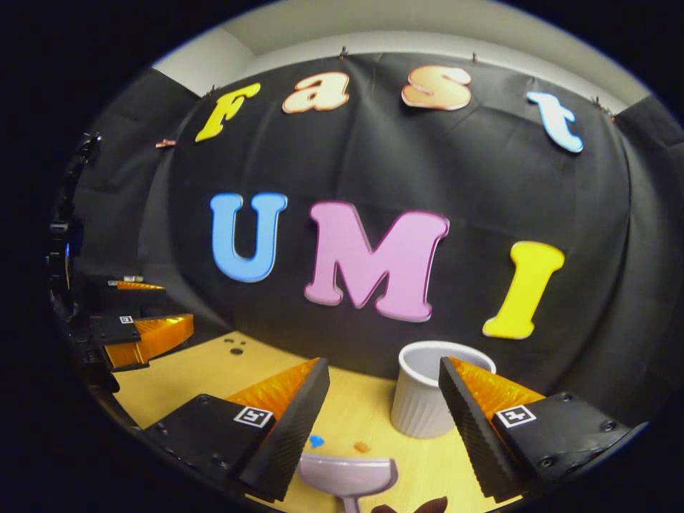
range to the spot at 454,142:
48 centimetres.
the spot at 492,378 distance from lens:
9 centimetres.
further back: the spot at 432,428 or the spot at 435,201:
The spot at 435,201.
the spot at 454,142 distance from the spot at 427,265:
39 centimetres.
3D dist the spot at 207,267 to the spot at 435,201:
91 centimetres.
far object the spot at 408,159 vs the spot at 207,267:
The spot at 207,267.
the spot at 427,265 camera range:
55 centimetres.
